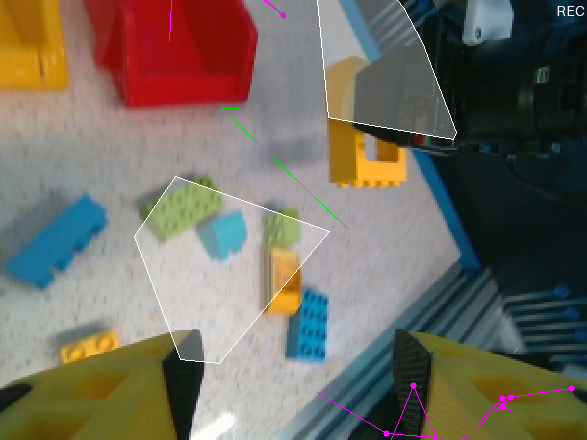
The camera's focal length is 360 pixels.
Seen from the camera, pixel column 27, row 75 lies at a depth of 23.5 centimeters.
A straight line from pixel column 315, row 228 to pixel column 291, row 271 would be 8.0 centimeters long.
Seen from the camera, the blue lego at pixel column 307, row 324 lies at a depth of 32.7 centimeters.
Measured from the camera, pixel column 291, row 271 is 33.2 centimeters away.
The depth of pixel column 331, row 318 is 36.9 centimeters.
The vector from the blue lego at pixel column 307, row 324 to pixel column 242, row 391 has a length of 8.0 centimeters.
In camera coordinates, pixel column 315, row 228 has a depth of 39.7 centimeters.
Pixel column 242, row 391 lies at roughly 29.0 centimeters from the camera.
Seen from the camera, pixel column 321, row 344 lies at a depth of 32.8 centimeters.
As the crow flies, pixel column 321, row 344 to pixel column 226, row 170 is 18.7 centimeters.
